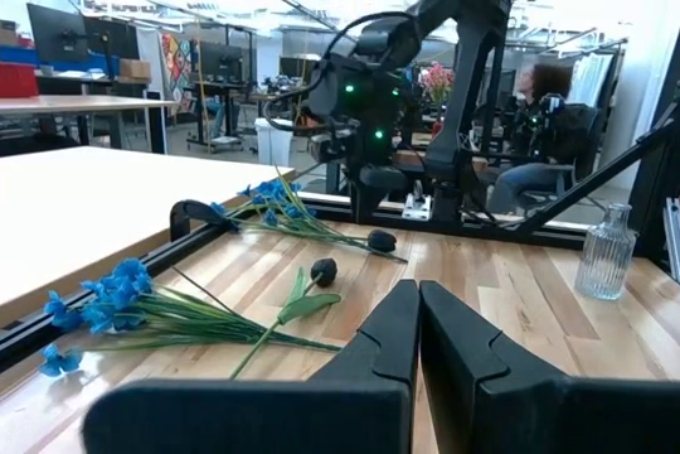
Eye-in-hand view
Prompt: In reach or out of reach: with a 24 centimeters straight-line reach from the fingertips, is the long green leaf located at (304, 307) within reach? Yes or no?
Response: no

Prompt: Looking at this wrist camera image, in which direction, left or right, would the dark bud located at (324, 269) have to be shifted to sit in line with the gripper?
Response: right

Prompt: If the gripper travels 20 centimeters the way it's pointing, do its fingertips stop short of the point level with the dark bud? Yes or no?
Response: yes

